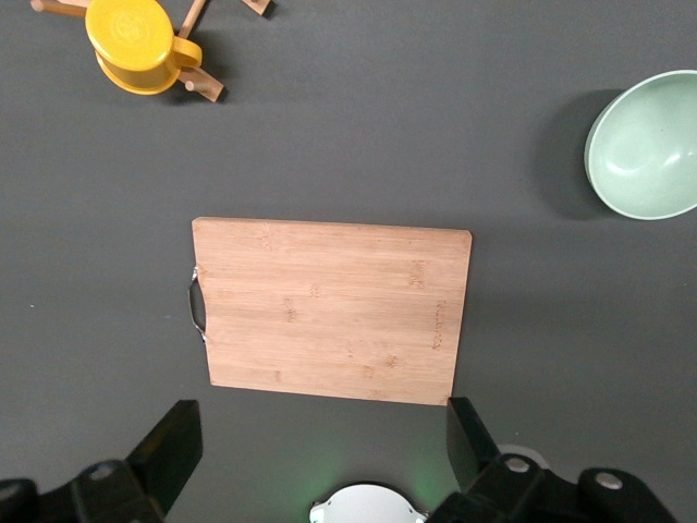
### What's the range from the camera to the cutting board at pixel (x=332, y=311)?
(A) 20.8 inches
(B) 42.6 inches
(A)

